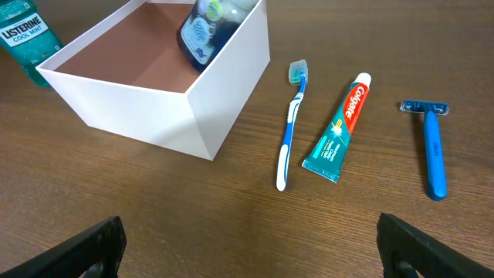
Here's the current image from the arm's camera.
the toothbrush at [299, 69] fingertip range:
10.7 in
